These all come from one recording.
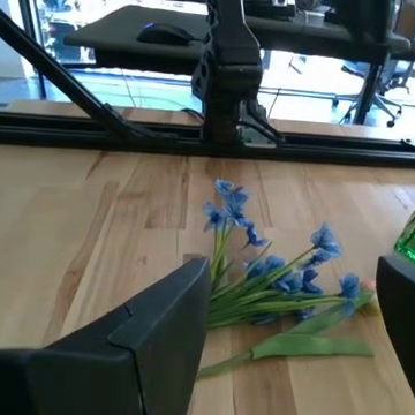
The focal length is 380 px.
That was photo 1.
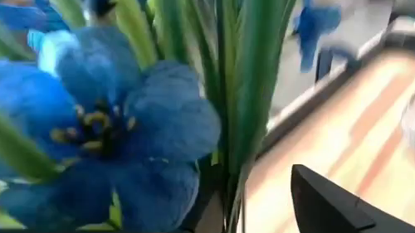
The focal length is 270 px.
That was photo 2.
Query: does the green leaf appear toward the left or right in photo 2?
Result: left
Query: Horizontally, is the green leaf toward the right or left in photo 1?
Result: right
